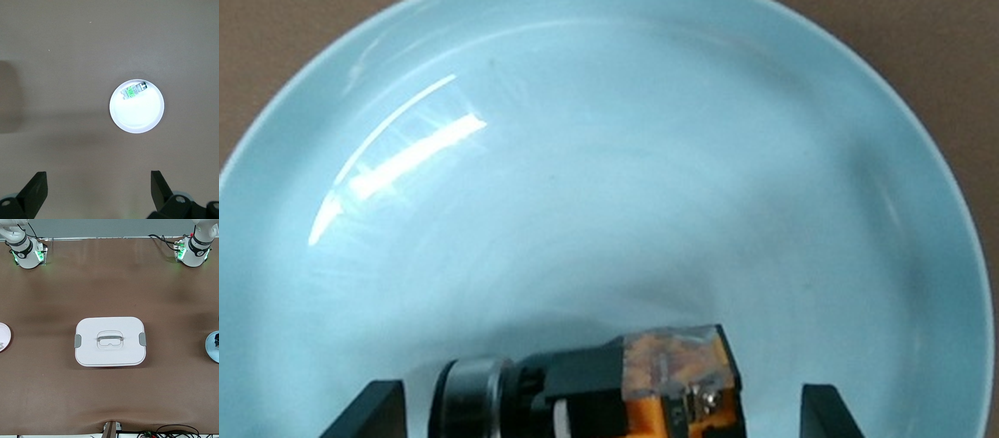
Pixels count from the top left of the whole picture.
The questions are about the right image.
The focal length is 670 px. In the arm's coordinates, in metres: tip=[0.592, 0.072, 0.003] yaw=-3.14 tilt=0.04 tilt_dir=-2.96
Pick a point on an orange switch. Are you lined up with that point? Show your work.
Orange switch: pixel (606, 437)
Where the gripper would land: (603, 420)
Offset right in the image: about 0.001 m
Offset up in the image: about 0.009 m, ignoring height (the point only appears below the landing spot because of the viewpoint)
Image right, in the arm's axes = (cos(yaw), sin(yaw)) = (cos(-3.14), sin(-3.14)) = (-1.000, -0.002)
Image up, in the arm's axes = (-sin(yaw), cos(yaw)) = (0.002, -1.000)
Move = offset right * image right + offset up * image up = 0.001 * (-1.000, -0.002) + 0.009 * (0.002, -1.000) = (-0.001, -0.009) m
Target = tip + move = (0.592, 0.072) + (-0.001, -0.009) = (0.591, 0.063) m
Distance to move = sqrt((-0.001)^2 + (-0.009)^2) = 0.009 m
Lined up (within 0.02 m)? 0.009 < 0.02, so yes
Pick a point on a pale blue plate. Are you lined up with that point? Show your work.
Pale blue plate: pixel (606, 126)
Where the gripper would land: (603, 420)
Offset right in the image: about 0.002 m
Offset up in the image: about 0.072 m
Image right, in the arm's axes = (cos(yaw), sin(yaw)) = (cos(-3.14), sin(-3.14)) = (-1.000, -0.002)
Image up, in the arm's axes = (-sin(yaw), cos(yaw)) = (0.002, -1.000)
Move = offset right * image right + offset up * image up = 0.002 * (-1.000, -0.002) + 0.072 * (0.002, -1.000) = (-0.002, -0.072) m
Target = tip + move = (0.592, 0.072) + (-0.002, -0.072) = (0.590, 0.000) m
Distance to move = sqrt((-0.002)^2 + (-0.072)^2) = 0.072 m
Lined up (within 0.02 m)? 0.072 >= 0.02, so no
